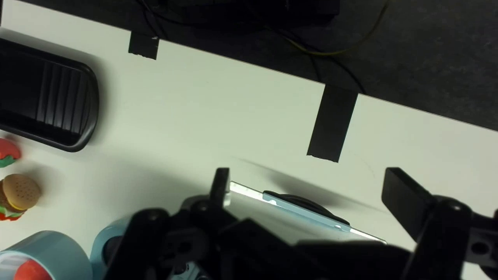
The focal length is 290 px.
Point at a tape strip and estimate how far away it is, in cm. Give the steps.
Location: (333, 123)
Opposite edges: (323, 158), (342, 88)
Size in pixels = sqrt((342 - 323)^2 + (158 - 88)^2) = 73 px
Physical size: about 11.2 cm
Distance from the camera = focal length * physical size / size in pixels = 290 * 11.2 / 73 = 44.5 cm
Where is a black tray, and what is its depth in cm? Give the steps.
Location: (58, 95)
Opposite edges: (31, 139), (56, 55)
Size in pixels = sqrt((56 - 31)^2 + (139 - 55)^2) = 88 px
Physical size: about 15.3 cm
Distance from the camera = focal length * physical size / size in pixels = 290 * 15.3 / 88 = 50.4 cm
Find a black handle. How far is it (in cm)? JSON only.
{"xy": [307, 202], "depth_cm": 46.0}
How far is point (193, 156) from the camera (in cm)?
48.6
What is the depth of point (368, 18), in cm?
111.9
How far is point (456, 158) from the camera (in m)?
0.419
